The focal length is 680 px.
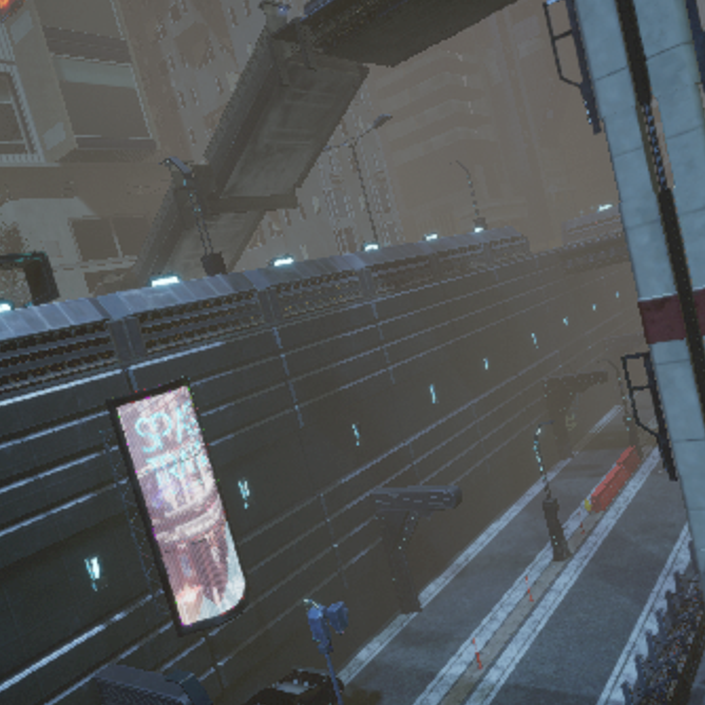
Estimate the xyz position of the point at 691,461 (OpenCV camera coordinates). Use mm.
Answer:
(8415, 2769, 17056)

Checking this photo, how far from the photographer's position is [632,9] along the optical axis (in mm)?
15886

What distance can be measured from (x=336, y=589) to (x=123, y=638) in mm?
8410

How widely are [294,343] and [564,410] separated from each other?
2159 cm

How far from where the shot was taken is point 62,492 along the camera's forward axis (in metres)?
16.1

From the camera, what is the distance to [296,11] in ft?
167

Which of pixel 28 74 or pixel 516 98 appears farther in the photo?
pixel 516 98

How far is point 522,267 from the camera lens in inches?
1580

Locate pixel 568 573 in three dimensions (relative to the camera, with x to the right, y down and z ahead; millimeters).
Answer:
(8207, 8498, 25701)

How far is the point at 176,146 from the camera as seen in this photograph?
57.2 meters

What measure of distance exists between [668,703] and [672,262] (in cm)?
1052

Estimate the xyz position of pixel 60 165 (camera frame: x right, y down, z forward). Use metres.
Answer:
(-16.89, -10.62, 38.84)

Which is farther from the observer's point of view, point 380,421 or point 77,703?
point 380,421

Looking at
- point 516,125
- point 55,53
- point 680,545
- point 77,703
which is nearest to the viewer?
point 77,703

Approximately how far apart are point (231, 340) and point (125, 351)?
3636mm

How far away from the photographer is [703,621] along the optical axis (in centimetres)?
1965

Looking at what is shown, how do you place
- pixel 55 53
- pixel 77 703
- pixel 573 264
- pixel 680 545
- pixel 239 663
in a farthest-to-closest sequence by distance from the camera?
pixel 573 264
pixel 55 53
pixel 680 545
pixel 239 663
pixel 77 703

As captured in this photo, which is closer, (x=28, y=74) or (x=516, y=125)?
(x=28, y=74)

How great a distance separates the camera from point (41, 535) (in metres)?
15.5

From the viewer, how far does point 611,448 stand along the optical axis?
130ft

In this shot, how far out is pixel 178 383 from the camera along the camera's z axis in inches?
704

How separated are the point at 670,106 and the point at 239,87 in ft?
49.6

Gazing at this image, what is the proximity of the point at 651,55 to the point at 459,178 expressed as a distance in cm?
5821
